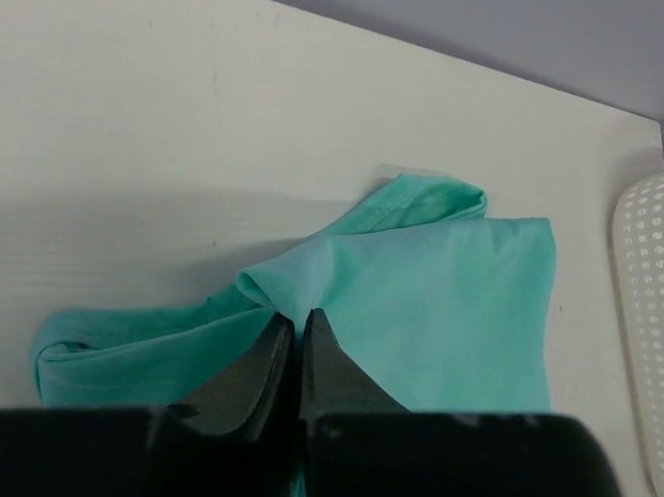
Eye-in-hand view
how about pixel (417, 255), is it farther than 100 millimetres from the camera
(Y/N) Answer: Y
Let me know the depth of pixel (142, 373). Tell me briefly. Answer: The picture puts pixel (142, 373) at a depth of 162 millimetres.
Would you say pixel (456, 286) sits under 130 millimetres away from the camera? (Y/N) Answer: N
